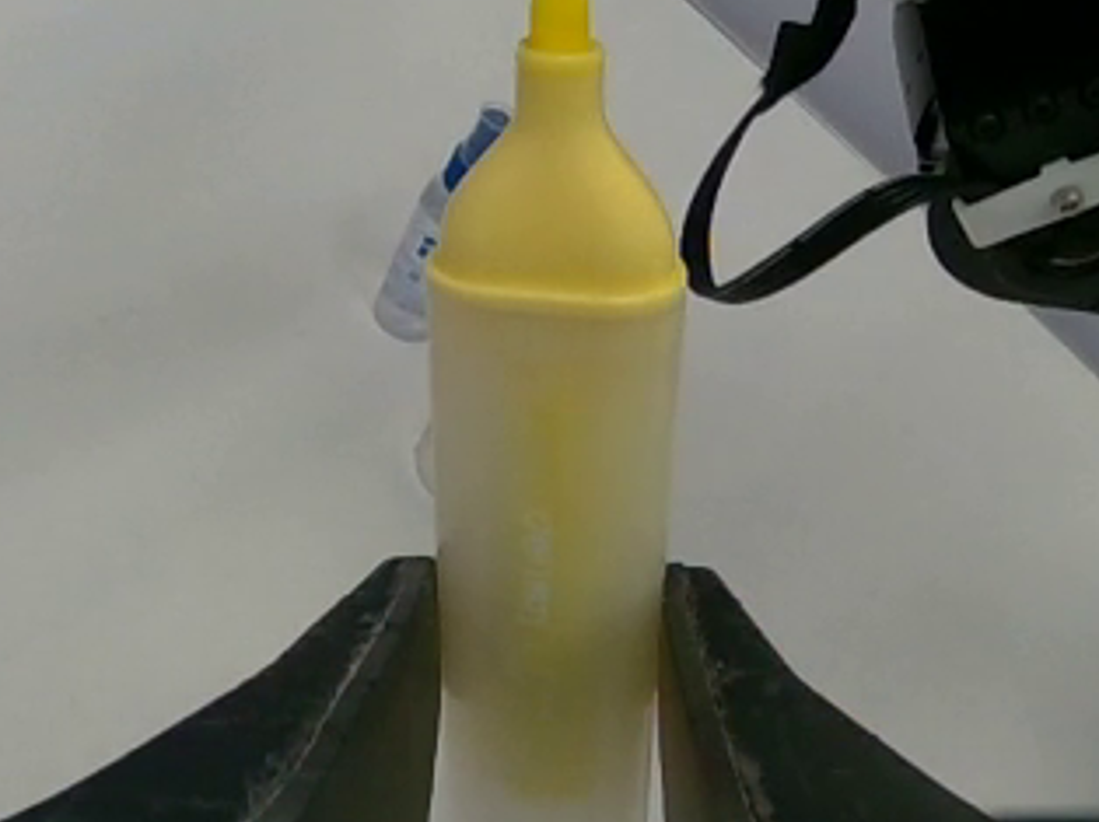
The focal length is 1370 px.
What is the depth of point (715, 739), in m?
0.095
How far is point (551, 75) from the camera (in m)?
0.113
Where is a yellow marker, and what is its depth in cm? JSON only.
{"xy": [547, 449], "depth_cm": 12.5}
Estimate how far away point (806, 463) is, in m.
0.699
